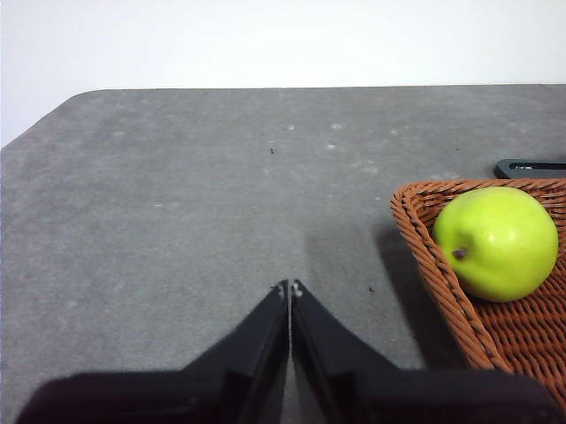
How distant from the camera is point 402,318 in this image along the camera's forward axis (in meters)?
0.276

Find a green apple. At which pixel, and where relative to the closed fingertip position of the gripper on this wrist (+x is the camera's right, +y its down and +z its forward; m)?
(498, 242), offset (0.119, -0.010, 0.098)

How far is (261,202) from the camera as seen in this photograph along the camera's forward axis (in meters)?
0.403

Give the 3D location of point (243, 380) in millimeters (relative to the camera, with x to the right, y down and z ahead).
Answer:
(-8, 28, 67)

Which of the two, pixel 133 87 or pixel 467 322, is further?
pixel 133 87

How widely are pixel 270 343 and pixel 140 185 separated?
380mm

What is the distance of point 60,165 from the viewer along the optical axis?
472mm

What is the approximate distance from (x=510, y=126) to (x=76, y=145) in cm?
59.6

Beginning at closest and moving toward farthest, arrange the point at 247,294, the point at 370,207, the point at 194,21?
the point at 247,294
the point at 370,207
the point at 194,21

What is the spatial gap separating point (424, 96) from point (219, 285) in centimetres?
55.2

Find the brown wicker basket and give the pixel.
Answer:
[442, 274]

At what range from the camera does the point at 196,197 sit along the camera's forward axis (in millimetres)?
411

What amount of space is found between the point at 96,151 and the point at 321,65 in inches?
16.31

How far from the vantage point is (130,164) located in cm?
47.4

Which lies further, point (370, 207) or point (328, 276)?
point (370, 207)

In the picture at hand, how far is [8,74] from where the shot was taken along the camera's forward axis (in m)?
0.696

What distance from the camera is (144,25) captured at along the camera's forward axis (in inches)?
26.35

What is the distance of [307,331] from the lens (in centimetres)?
9.5

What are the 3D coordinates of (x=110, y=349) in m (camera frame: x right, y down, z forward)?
(-0.112, 0.086, 0.254)
